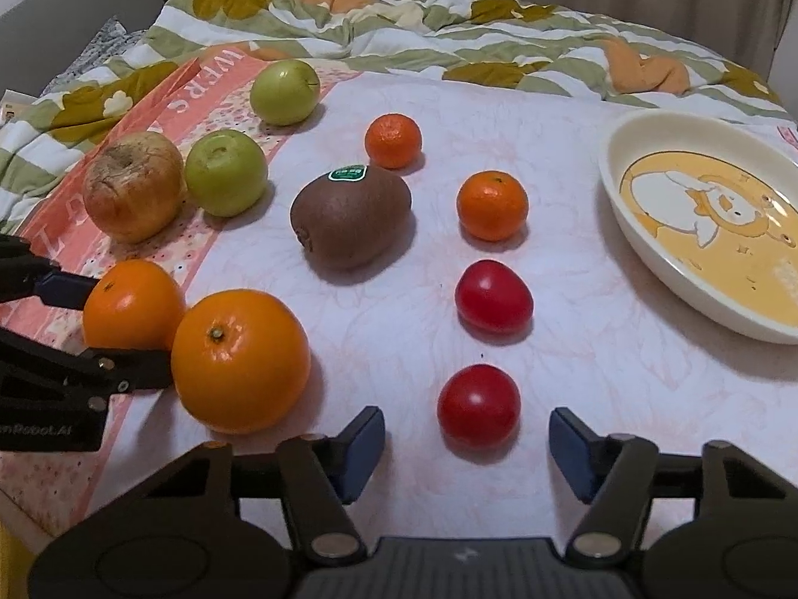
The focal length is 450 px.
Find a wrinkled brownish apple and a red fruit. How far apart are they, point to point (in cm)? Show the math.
Wrinkled brownish apple: pixel (134, 178), depth ≈ 20.1 cm
Red fruit: pixel (494, 300), depth ≈ 19.2 cm
Gap across the image ≈ 21.8 cm
Depth gap = 20.1 − 19.2 = 0.9 cm
Distance = √(gap across the image² + depth gap²) = √(21.8² + 0.9²) = 21.8 cm
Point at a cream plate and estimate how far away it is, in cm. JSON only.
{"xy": [750, 240], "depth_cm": 24.6}
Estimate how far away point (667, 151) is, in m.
0.29
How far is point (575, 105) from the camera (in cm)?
33.9
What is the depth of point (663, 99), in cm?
75.9
